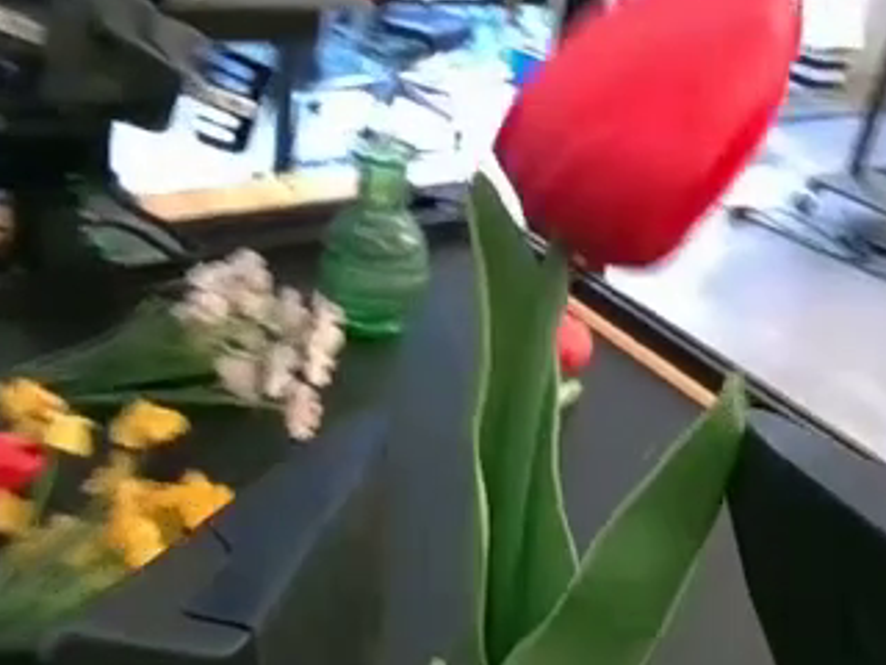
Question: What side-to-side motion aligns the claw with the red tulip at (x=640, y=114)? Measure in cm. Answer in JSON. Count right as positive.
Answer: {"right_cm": 0.6}

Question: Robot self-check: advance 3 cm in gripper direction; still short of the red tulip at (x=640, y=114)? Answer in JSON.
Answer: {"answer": false}

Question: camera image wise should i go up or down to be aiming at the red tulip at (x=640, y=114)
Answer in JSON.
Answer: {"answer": "up"}

